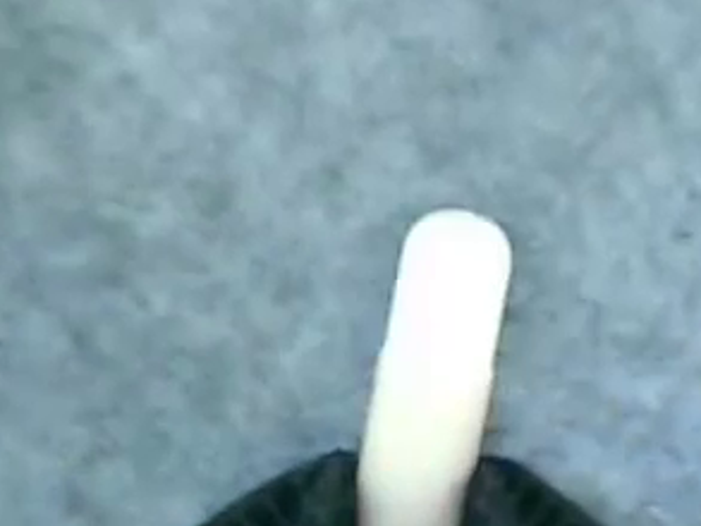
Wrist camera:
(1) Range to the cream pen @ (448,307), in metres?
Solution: Maybe 0.112 metres.
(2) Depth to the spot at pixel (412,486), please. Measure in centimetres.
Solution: About 11.3 centimetres from the camera.
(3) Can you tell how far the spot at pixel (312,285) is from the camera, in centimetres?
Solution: Depth: 12.1 centimetres.
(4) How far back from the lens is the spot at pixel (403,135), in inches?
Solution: About 4.5 inches.
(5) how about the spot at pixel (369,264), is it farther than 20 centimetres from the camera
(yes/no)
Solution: no
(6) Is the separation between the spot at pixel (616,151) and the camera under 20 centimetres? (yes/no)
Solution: yes
